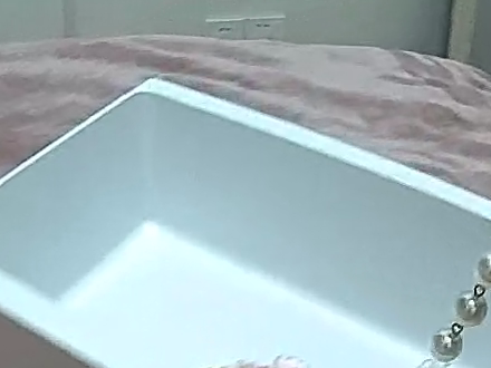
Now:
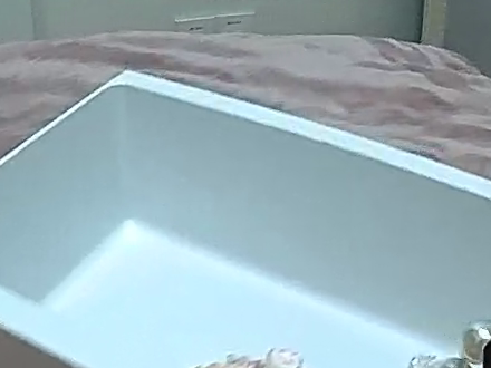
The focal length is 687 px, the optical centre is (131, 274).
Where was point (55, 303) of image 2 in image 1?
[72, 300]
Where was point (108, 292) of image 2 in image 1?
[125, 291]
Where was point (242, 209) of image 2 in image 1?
[258, 217]
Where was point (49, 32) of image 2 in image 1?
[79, 27]
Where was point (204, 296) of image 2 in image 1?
[217, 299]
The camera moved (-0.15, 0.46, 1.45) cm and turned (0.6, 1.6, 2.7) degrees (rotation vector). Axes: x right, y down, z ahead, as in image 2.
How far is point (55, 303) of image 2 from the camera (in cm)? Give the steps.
Same point in image 1: (72, 300)
Lens distortion: small
Without the rotation = (72, 300) rotated by (-0.6, -1.6, -2.7) degrees = (54, 311)
Disparity in y = 311 - 303 = 8 px, too small to triangulate
Depth ≈ 38.0 cm
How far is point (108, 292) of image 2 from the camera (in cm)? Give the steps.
Same point in image 1: (125, 291)
Lens distortion: small
Without the rotation = (125, 291) rotated by (-0.6, -1.6, -2.7) degrees = (107, 299)
Disparity in y = 299 - 292 = 7 px, too small to triangulate
Depth ≈ 38.7 cm
